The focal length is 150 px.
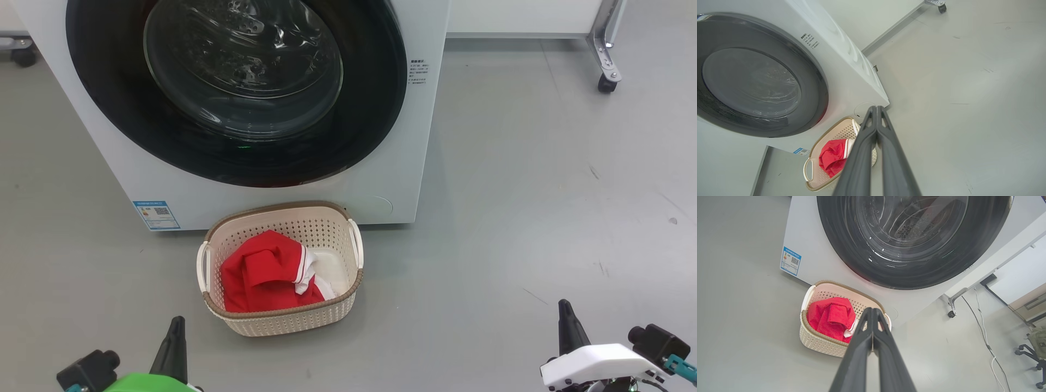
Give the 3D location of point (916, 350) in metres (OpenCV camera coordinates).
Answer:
(0.228, 0.290, 0.720)

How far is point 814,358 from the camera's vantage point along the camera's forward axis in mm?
454

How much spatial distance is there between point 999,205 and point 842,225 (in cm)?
37.5

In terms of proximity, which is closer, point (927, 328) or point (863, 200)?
point (863, 200)

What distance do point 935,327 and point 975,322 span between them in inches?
31.44

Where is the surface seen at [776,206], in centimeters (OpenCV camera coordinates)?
(-55.6, -51.4, 85.9)

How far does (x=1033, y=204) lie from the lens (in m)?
0.317

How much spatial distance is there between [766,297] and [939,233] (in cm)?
58.8

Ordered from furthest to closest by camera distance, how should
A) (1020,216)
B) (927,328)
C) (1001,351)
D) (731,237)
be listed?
(1001,351), (927,328), (731,237), (1020,216)

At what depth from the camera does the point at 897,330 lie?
2.436ft

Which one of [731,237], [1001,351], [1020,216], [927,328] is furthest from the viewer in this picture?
[1001,351]

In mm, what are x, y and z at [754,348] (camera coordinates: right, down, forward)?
(-319, 148, 388)

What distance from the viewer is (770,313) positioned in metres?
0.469

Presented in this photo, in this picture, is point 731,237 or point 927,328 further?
point 927,328

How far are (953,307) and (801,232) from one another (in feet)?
3.987

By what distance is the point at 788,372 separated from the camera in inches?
15.51

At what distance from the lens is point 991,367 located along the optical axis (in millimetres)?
1045

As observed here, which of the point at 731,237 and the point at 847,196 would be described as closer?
the point at 847,196

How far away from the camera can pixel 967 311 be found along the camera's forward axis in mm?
1524

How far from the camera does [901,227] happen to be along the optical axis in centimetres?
43.8

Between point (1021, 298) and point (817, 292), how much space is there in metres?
4.147

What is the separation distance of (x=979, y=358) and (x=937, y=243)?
3.467 feet

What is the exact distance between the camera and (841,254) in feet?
1.473
